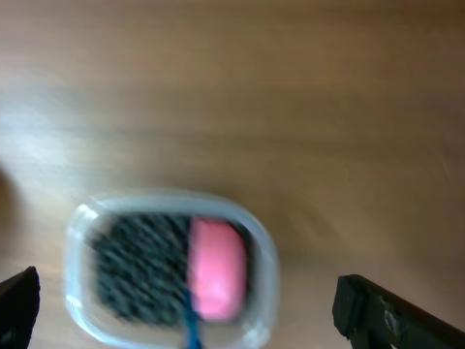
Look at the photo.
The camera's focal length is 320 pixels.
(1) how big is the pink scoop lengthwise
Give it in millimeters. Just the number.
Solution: 70
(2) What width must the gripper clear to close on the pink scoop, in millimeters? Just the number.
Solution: 40
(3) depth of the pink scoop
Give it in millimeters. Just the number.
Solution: 219
